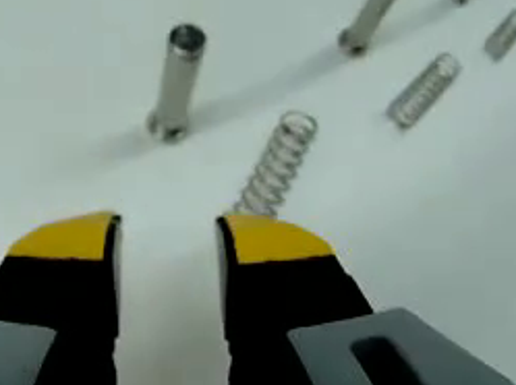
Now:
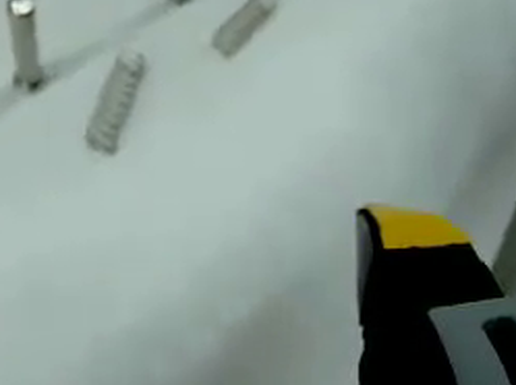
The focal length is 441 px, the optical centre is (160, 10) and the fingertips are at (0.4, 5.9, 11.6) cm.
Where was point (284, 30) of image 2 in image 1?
[463, 104]
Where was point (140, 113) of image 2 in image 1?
[303, 185]
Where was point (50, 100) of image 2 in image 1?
[194, 153]
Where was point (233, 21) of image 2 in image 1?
[414, 88]
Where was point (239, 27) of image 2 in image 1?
[419, 96]
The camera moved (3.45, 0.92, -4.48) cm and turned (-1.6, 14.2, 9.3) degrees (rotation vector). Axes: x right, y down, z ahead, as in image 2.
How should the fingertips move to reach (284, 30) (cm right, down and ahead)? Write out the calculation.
In image 1: (463, 104)
Lens distortion: too large to triangulate
Depth by eye ≈ 26.9 cm
Right of the camera ≈ 7.8 cm
Down from the camera ≈ 1.2 cm
Offset = (right, down, depth) - fingertips = (7.8, 1.2, 26.9) - (0.4, 5.9, 11.6) = (7.4, -4.7, 15.3) cm
Would the fingertips close on that exact spot? no
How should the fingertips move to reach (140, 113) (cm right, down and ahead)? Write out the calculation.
In image 1: (303, 185)
Lens distortion: too large to triangulate
Depth by eye ≈ 21.4 cm
Right of the camera = (x - centre x) * depth / focal length = (140 - 160) * 21.4 / 441 = -1.0 cm
Down from the camera = (y - centre y) * depth / focal length = (113 - 10) * 21.4 / 441 = 5.0 cm
Offset = (right, down, depth) - fingertips = (-1.0, 5.0, 21.4) - (0.4, 5.9, 11.6) = (-1.4, -0.9, 9.8) cm
Would the fingertips close on that exact spot? no
